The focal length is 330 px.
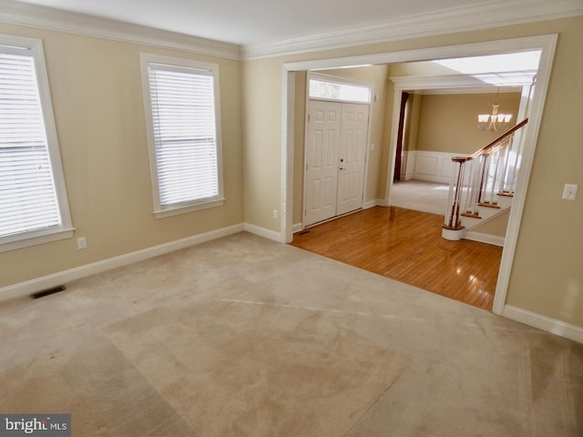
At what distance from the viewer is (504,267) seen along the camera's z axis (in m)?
3.00

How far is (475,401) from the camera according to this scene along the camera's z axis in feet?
6.99

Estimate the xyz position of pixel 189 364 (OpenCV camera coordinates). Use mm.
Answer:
(-739, 1054, 2410)

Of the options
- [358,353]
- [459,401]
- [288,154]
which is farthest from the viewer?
[288,154]

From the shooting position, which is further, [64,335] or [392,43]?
[392,43]

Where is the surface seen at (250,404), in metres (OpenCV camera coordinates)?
(-0.25, 1.15, 2.07)

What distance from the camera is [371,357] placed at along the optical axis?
2.52m

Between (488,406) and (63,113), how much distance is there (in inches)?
169

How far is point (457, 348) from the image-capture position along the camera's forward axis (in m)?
2.64

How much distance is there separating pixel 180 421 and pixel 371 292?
217 cm

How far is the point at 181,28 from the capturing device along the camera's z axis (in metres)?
3.70

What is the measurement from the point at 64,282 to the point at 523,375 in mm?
4259

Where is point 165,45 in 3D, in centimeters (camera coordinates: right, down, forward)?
(-147, -201, 389)

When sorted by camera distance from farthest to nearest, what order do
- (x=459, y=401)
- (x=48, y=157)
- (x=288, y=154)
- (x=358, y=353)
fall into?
(x=288, y=154), (x=48, y=157), (x=358, y=353), (x=459, y=401)

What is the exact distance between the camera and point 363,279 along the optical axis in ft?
12.4

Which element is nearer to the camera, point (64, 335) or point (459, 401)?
point (459, 401)

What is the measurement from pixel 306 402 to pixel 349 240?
3115 mm

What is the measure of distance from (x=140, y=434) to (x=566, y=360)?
2978 millimetres

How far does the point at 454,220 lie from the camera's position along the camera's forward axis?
16.8 feet

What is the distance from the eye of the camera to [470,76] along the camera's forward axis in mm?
5852

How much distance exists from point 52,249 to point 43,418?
1993 millimetres

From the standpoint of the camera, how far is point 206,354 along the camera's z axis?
2518 millimetres

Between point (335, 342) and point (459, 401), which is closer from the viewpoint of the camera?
point (459, 401)
